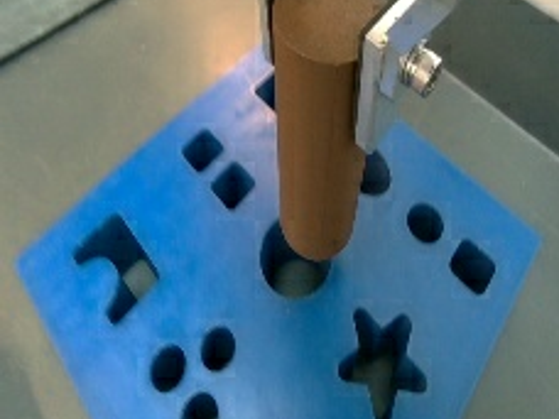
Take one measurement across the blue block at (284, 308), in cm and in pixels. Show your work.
Actual size ≈ 24.4 cm
Edges: (77, 205), (467, 400)
Size in the image = √((467 - 77)² + (400 - 205)²) = 436 px
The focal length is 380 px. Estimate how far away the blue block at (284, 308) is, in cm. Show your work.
Distance = focal length × actual size / size in the image = 380 × 24.4 / 436 = 21.3 cm
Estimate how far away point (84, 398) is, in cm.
19.1
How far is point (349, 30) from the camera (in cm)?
12.1
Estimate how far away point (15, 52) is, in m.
0.38
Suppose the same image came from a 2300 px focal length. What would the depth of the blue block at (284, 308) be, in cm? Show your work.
Distance = focal length × actual size / size in the image = 2300 × 24.4 / 436 = 128.7 cm
